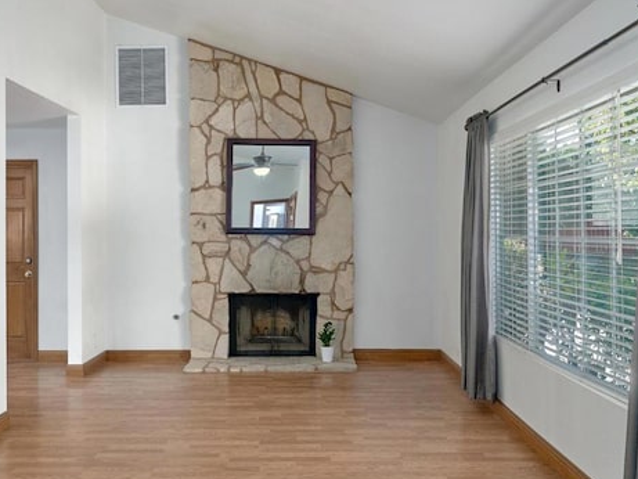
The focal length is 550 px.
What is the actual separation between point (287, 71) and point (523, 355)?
12.2ft

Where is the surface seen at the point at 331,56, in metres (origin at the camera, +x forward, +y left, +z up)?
(4.91, -0.11, 1.63)

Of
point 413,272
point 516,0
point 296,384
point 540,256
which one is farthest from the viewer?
point 413,272

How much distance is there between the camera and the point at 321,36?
4.53 m

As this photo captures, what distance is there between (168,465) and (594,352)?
2455 mm

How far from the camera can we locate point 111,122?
5.93m

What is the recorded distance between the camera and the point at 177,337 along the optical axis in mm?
6006

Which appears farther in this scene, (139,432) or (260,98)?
(260,98)

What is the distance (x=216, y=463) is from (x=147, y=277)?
3127mm

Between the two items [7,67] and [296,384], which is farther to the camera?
[296,384]

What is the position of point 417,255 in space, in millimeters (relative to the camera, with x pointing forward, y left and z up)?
(6137, -1084, -177)

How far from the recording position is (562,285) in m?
3.32

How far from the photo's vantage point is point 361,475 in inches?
123

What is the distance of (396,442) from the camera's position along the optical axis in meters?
3.65

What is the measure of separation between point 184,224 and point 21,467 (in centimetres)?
319

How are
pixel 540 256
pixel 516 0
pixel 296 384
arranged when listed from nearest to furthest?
pixel 516 0 → pixel 540 256 → pixel 296 384

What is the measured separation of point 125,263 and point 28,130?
1.81 meters

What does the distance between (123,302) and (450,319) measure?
3499mm

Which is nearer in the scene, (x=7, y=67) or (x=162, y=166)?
(x=7, y=67)

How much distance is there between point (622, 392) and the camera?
2672 mm

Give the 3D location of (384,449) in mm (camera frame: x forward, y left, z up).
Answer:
(3529, -412, -1336)

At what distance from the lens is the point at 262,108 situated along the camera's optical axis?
5907 mm

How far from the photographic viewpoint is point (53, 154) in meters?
5.97
